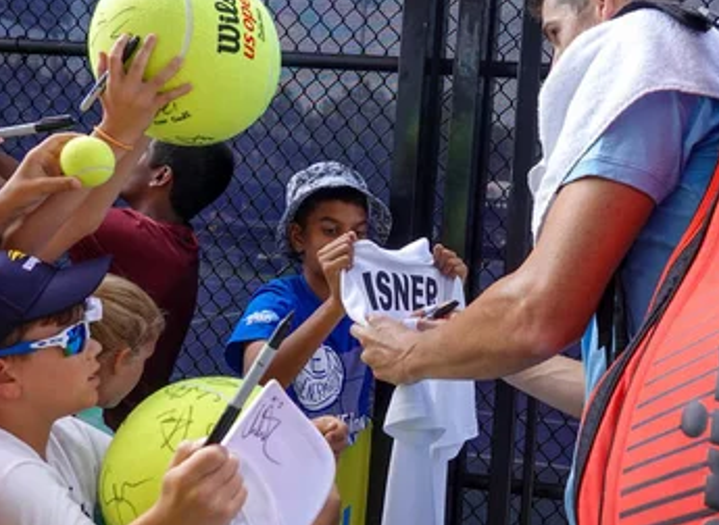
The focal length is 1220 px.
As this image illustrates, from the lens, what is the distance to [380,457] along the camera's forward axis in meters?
3.17

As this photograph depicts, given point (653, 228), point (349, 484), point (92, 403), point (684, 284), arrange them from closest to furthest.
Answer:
point (684, 284)
point (653, 228)
point (92, 403)
point (349, 484)

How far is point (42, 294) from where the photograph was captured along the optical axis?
1965 millimetres

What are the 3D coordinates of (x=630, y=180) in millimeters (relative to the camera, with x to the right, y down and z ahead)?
(356, -108, 1591)

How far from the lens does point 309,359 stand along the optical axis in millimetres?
2905

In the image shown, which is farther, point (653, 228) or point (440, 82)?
point (440, 82)

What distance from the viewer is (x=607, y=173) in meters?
1.60

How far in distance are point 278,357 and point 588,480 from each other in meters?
1.49

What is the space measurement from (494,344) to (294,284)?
1.57 metres

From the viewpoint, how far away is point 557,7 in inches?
82.8

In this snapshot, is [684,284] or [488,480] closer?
[684,284]

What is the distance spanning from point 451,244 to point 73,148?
1.24m

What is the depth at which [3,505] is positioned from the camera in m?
1.72

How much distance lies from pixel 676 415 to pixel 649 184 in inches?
16.1

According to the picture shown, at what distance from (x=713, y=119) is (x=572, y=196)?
0.23 meters

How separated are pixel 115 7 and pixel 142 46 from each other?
0.40ft

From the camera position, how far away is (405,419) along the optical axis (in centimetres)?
289

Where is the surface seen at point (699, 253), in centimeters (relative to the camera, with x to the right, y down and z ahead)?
(39, -1, 140)

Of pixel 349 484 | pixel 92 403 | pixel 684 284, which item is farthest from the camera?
pixel 349 484

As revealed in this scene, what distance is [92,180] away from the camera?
7.44 ft

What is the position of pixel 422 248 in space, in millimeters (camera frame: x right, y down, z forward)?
(152, -33, 2972)

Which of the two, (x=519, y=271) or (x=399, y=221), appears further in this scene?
(x=399, y=221)

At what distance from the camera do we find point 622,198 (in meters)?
1.60
